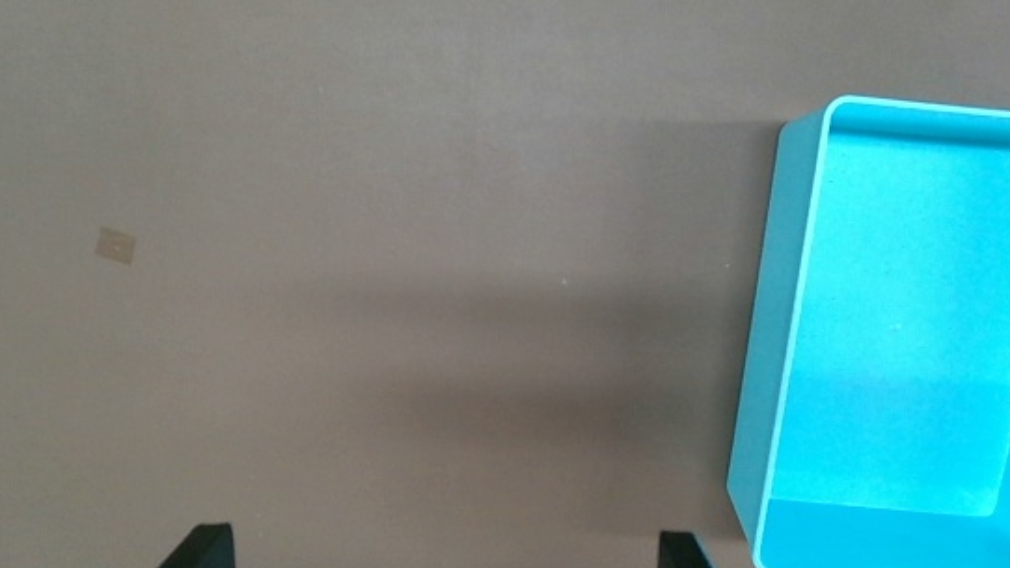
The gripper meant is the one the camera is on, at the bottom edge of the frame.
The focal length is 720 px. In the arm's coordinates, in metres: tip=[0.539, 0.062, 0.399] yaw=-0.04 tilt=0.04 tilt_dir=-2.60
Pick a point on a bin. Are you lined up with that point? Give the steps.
Bin: pixel (751, 397)
Spot straight below the gripper: (499, 290)
Gap right in the image: about 0.187 m
Gap up in the image: about -0.075 m
Image right, in the arm's axes = (cos(yaw), sin(yaw)) = (cos(-0.04), sin(-0.04)) = (0.999, -0.040)
Image up, in the arm's axes = (-sin(yaw), cos(yaw)) = (0.040, 0.999)
Move = gap right * image right + gap up * image up = 0.187 * (0.999, -0.040) + (-0.075) * (0.040, 0.999) = (0.184, -0.082) m
New position = tip + move = (0.539, 0.062) + (0.184, -0.082) = (0.723, -0.020) m
Distance to move = sqrt(0.184^2 + (-0.082)^2) = 0.201 m
Lined up (within 0.02 m)? 0.201 >= 0.02, so no
